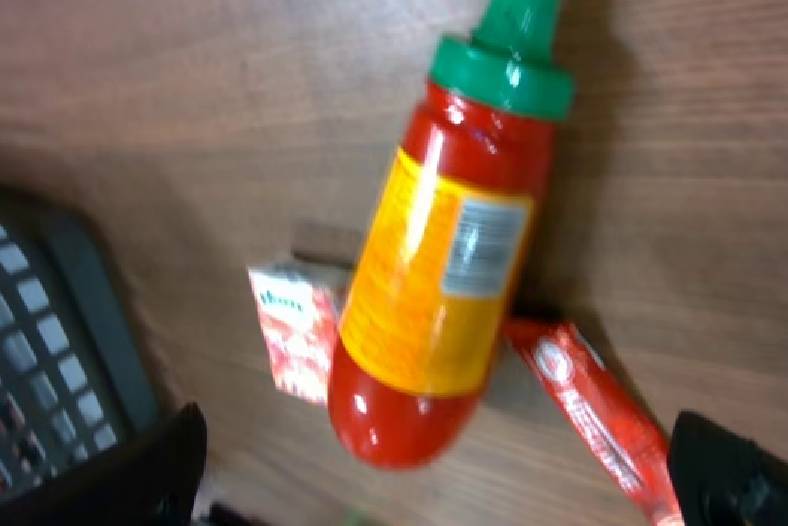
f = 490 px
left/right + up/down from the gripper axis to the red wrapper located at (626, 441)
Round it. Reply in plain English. In the gripper's own frame, pointing the fingers straight at the red wrapper located at (626, 441) calls for a shift of 7 centimetres to the right and 7 centimetres down.
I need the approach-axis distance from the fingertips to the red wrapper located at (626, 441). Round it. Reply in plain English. The remaining forward travel before the fingers are even with the red wrapper located at (626, 441) is 6 centimetres.
